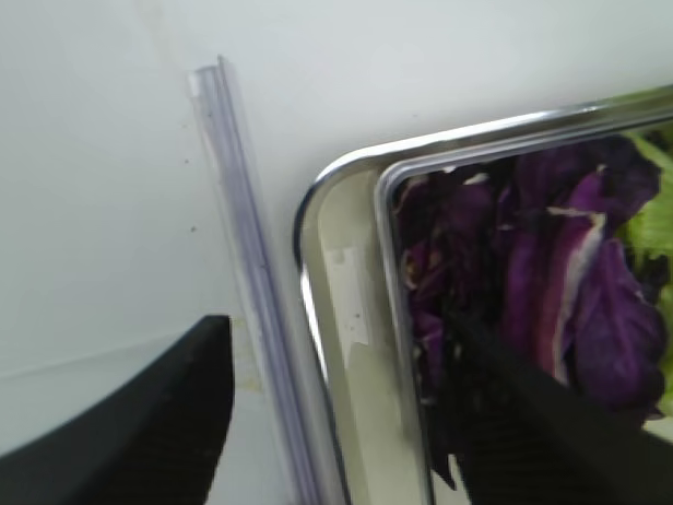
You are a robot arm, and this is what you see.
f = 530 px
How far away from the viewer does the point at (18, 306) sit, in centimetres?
19.3
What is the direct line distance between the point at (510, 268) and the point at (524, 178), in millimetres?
31
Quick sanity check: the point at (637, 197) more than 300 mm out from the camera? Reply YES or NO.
NO
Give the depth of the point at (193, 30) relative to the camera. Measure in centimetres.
17.9
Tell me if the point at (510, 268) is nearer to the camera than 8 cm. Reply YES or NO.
NO
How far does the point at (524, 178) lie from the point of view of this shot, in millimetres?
181
